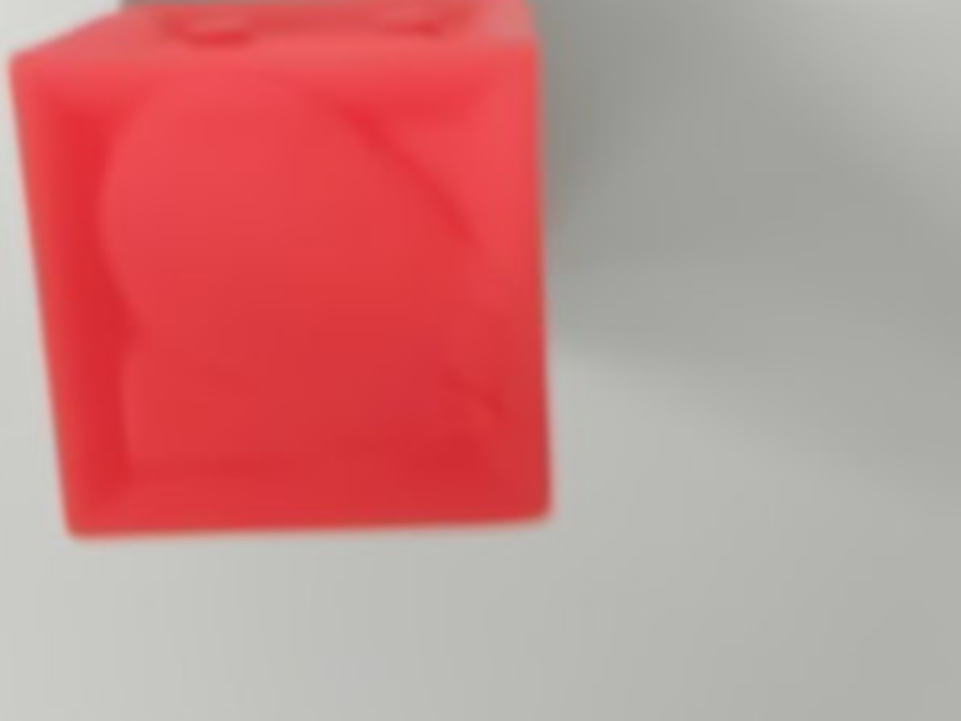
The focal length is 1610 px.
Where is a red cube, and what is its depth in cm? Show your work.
Pixel: (285, 208)
Endpoints: (35, 256), (539, 241)
Size in pixels = √((539 - 35)² + (256 - 241)²) = 504 px
True size ≈ 5.4 cm
Depth = focal length × true size / size in pixels = 1610 × 5.4 / 504 = 17.2 cm
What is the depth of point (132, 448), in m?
0.178
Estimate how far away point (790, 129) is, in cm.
27.2
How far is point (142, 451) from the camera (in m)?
0.179
